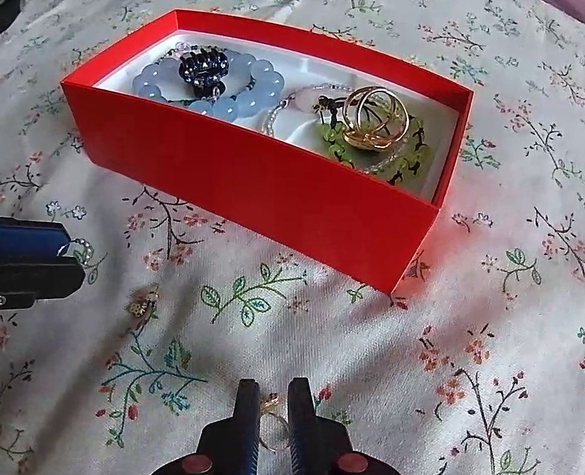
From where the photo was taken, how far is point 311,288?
6.23 inches

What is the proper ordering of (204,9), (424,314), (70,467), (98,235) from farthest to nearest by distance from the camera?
1. (204,9)
2. (98,235)
3. (424,314)
4. (70,467)

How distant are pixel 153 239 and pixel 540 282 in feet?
0.610

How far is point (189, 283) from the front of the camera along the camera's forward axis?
155 millimetres

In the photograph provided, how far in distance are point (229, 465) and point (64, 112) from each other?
246mm

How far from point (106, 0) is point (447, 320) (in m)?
0.515

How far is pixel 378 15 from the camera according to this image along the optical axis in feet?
0.974

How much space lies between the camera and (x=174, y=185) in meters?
0.175

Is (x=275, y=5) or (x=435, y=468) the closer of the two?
(x=435, y=468)

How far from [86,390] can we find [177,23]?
0.696 feet

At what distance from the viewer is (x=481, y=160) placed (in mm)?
209

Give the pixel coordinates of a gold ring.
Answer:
(273, 429)

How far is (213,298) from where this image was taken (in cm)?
15.2

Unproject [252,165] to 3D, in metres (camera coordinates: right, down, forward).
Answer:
(-0.014, -0.027, 0.139)

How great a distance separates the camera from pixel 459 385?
0.130 meters

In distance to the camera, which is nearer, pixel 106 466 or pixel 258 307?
pixel 106 466

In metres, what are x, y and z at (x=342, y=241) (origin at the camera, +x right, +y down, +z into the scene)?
(0.019, 0.002, 0.147)

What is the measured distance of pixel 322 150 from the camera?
15.9 centimetres
